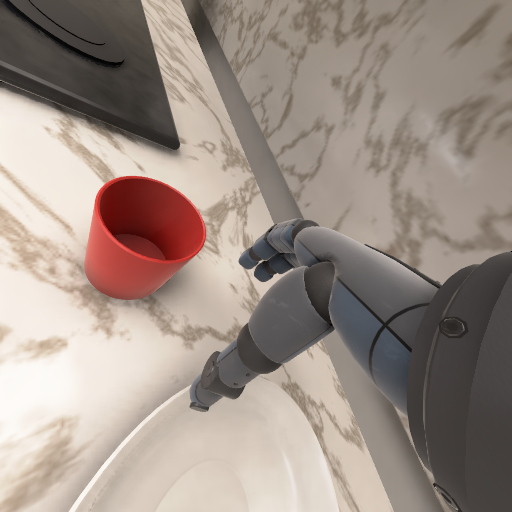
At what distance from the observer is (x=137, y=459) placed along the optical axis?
0.14m

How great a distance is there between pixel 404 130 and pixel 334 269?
20.79 inches

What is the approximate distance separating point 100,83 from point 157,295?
11.98 inches

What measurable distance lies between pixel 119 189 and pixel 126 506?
21.6 centimetres

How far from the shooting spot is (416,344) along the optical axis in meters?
0.04

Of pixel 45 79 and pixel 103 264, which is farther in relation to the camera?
pixel 45 79

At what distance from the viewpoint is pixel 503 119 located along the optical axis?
33.0 centimetres

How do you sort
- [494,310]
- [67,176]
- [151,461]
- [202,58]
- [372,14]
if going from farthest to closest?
[202,58] > [372,14] > [67,176] > [151,461] > [494,310]

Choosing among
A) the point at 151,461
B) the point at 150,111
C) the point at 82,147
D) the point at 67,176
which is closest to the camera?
the point at 151,461

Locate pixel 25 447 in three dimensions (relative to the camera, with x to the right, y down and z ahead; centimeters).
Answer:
(-14.1, 11.7, 12.3)

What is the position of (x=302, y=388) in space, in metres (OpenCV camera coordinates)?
(0.067, 0.191, 0.288)

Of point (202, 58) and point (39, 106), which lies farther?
point (202, 58)

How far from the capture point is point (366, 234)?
469 millimetres

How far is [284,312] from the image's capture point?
0.07m

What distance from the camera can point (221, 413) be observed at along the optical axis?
0.19 m

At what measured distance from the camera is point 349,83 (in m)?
0.50

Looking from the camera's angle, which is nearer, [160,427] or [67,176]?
[160,427]

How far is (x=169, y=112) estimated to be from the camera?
0.35m

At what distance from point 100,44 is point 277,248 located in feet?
1.41

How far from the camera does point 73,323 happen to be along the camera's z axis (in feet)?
0.53

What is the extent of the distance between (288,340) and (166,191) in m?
0.17

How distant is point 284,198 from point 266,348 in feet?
2.26

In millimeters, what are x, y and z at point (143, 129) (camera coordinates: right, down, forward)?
(-165, -185, 293)
